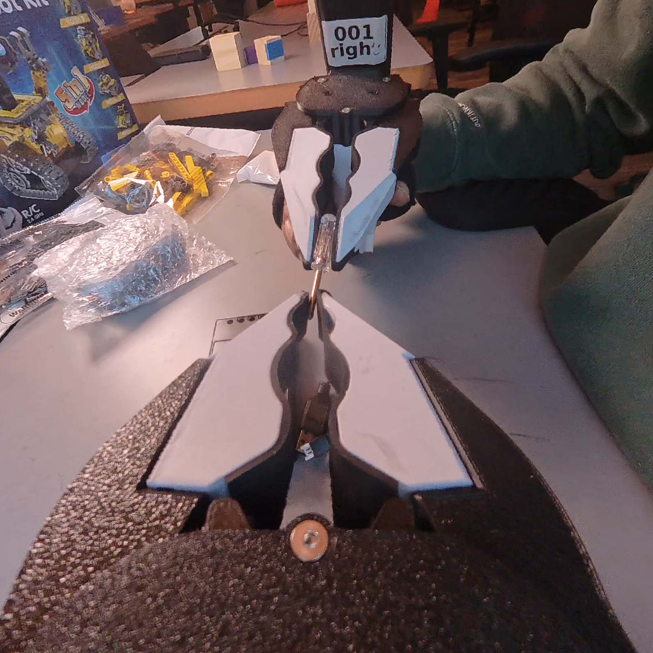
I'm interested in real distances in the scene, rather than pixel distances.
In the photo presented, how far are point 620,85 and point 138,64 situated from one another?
96.1cm

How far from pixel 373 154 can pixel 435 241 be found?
0.156 meters

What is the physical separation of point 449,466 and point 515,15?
1.474m

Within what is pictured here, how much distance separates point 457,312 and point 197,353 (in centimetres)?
20.6

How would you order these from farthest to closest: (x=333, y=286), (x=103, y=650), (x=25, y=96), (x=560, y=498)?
1. (x=25, y=96)
2. (x=333, y=286)
3. (x=560, y=498)
4. (x=103, y=650)

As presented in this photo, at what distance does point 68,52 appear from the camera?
1.420 feet

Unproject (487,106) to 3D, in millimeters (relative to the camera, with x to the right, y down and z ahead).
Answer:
(143, -195, 300)

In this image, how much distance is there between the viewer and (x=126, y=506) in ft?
0.193

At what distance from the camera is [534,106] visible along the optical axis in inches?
11.87

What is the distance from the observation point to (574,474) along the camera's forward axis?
175 mm

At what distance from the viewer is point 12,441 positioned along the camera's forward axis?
222mm

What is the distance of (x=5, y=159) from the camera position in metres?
0.399

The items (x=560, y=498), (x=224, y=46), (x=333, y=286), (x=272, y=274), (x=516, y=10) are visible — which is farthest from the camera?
(x=516, y=10)

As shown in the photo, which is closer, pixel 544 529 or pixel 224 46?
pixel 544 529

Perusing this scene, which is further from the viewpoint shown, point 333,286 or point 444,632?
point 333,286

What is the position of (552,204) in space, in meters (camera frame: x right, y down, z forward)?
(0.212, -0.115, 0.317)

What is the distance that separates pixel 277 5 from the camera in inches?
92.85

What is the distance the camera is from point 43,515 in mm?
187

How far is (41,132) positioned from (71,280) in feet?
0.972

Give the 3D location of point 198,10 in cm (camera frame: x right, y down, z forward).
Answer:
(-138.0, -339.0, 357.9)

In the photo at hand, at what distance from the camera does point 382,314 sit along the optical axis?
10.49 inches

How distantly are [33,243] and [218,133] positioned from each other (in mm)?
284
